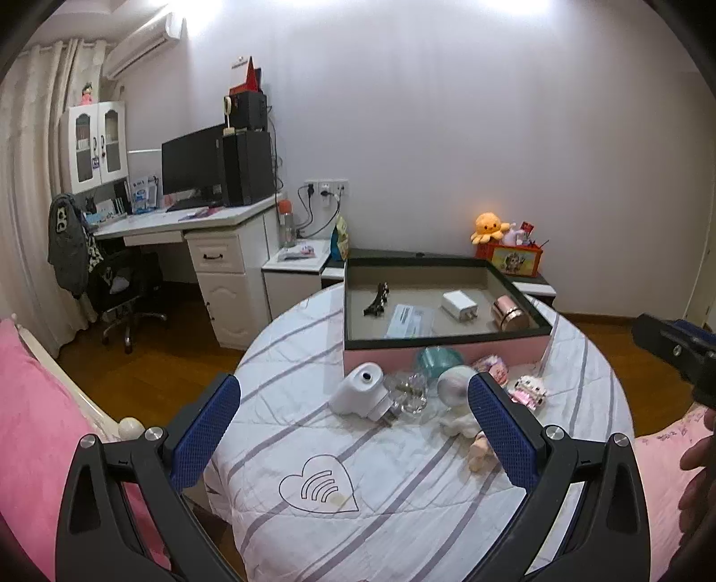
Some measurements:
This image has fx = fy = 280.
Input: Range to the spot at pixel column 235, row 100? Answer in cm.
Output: 99.4 cm
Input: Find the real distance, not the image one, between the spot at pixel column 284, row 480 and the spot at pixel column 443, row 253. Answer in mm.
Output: 1477 mm
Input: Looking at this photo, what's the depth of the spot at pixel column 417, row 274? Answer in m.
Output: 0.509 m
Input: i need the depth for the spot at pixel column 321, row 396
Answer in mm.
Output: 294 mm
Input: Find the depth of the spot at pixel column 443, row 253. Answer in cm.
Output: 149.8 cm
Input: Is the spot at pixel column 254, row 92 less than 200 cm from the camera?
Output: yes
